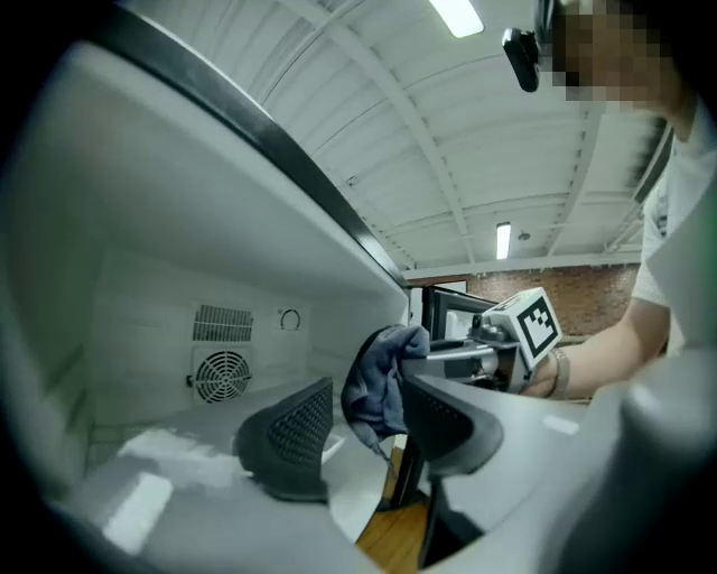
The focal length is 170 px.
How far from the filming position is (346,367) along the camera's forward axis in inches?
11.76

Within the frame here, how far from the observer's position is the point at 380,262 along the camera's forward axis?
0.503 ft

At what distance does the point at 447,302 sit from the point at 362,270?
20.2 centimetres

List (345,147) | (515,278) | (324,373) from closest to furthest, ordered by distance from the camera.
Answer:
(324,373)
(345,147)
(515,278)

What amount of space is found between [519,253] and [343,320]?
417.8cm

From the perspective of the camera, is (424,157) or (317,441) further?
(424,157)

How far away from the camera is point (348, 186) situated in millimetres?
2094

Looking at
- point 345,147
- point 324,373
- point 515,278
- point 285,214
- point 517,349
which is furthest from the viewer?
point 515,278

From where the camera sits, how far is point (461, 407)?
0.200 ft

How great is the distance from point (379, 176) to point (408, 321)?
7.172ft

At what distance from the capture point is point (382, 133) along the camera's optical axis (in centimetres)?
130.7

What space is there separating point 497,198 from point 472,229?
0.79 m

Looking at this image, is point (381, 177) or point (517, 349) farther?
point (381, 177)

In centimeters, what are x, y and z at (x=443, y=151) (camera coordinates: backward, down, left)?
(-136.5, -144.8, -80.3)

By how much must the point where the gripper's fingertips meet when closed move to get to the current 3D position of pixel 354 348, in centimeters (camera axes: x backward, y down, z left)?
(-19.0, 5.0, 2.8)

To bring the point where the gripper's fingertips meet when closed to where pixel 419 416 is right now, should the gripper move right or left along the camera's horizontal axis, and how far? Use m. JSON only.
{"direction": "right", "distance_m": 0.025}

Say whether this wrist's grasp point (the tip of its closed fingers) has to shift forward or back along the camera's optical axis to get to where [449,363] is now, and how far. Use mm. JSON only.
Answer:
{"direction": "forward", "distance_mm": 42}

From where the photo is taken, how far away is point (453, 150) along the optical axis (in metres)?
1.32

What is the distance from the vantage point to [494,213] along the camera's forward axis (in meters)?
2.05

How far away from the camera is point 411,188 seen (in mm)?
2014

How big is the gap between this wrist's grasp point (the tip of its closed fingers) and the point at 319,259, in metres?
0.09

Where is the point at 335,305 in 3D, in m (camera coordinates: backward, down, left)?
(-0.332, 0.028, 0.059)

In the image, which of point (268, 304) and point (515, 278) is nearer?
point (268, 304)

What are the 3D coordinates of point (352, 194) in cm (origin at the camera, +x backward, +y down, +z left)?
(-225.1, -140.8, 18.8)

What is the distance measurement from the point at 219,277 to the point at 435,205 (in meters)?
2.70

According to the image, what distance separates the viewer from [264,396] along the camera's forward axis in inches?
2.83

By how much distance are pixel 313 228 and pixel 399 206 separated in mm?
2710
